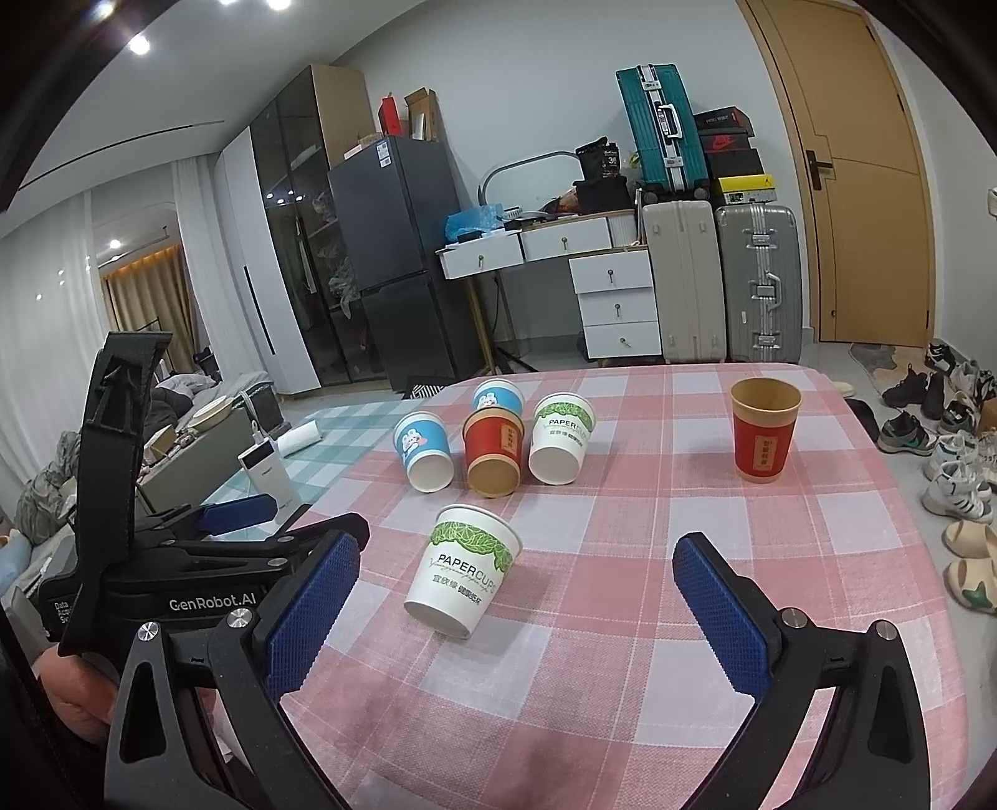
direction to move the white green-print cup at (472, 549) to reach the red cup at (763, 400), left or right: right
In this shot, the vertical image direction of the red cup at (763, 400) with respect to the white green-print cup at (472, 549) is up.
